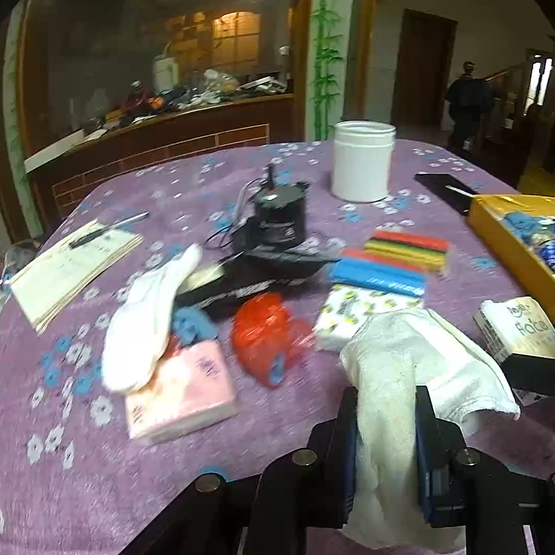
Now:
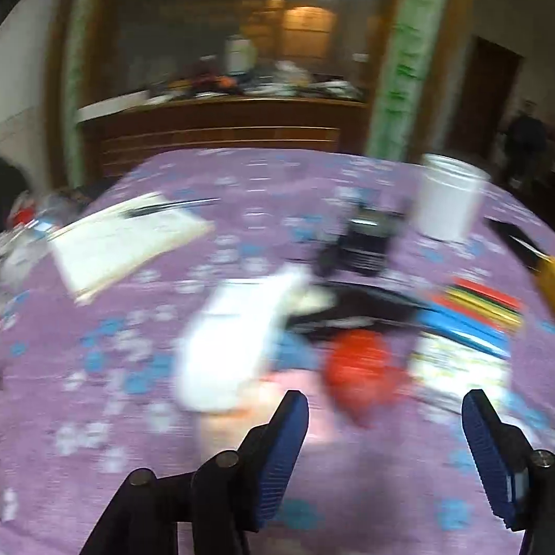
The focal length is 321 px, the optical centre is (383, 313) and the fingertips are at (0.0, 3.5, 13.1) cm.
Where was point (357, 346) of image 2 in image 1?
[260, 309]
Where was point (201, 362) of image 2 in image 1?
[113, 346]
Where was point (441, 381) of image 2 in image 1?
[344, 328]
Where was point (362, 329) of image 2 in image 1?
[264, 293]
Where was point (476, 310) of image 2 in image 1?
[396, 257]
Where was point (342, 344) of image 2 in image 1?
[246, 310]
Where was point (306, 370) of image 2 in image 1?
[211, 340]
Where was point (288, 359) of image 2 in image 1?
[192, 332]
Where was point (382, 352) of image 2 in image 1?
[286, 311]
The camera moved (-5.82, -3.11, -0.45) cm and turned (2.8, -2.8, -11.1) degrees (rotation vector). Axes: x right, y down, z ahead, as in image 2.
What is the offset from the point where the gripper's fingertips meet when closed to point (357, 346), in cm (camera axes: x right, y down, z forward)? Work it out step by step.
Same point in image 1: (260, 309)
Lens distortion: too large to triangulate
Depth ≈ 21.6 cm
Right of the camera = (x − centre x) × depth ÷ focal length = (357 − 383) × 21.6 ÷ 321 = -1.7 cm
Down from the camera = (y − centre y) × depth ÷ focal length = (346 − 313) × 21.6 ÷ 321 = 2.2 cm
From the fingertips = (right, down, depth) − fingertips = (-1.7, 2.2, 21.6) − (0.0, 3.5, 13.1) = (-1.7, -1.3, 8.5) cm
Would closing now pinch that exact spot? no
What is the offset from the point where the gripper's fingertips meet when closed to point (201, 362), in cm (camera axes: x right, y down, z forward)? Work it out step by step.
Same point in image 1: (113, 346)
Lens distortion: too large to triangulate
Depth ≈ 15.2 cm
Right of the camera ≈ -9.9 cm
Down from the camera ≈ 2.6 cm
From the fingertips = (right, down, depth) − fingertips = (-9.9, 2.6, 15.2) − (0.0, 3.5, 13.1) = (-9.9, -0.9, 2.1) cm
Would closing now pinch that exact spot? no
